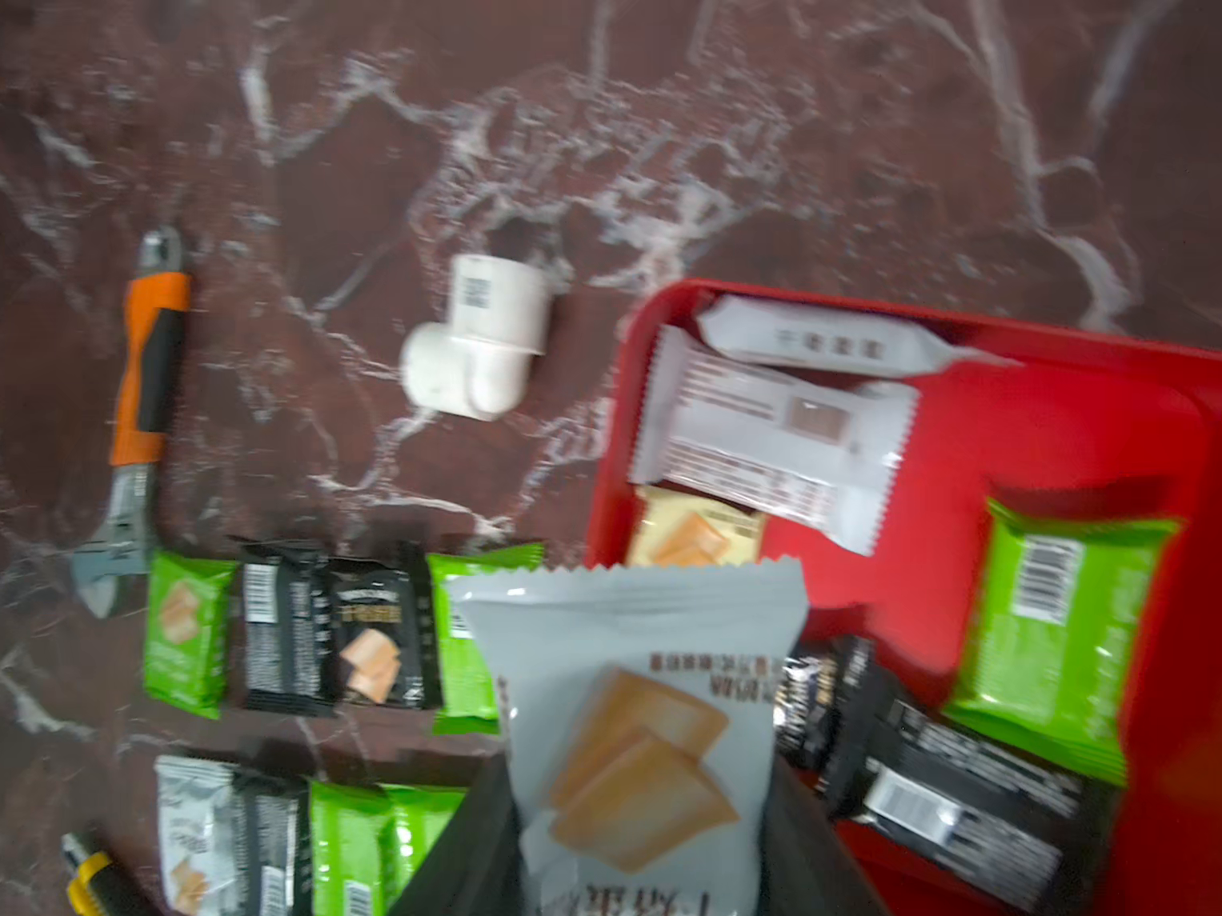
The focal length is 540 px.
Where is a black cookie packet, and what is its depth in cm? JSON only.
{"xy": [381, 591], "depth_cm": 24.2}
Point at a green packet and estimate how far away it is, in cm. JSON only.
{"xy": [1037, 694], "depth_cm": 17.8}
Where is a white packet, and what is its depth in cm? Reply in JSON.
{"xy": [759, 438], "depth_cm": 19.4}
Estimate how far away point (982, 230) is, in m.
0.19
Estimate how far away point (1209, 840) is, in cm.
14.3
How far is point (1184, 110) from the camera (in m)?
0.17
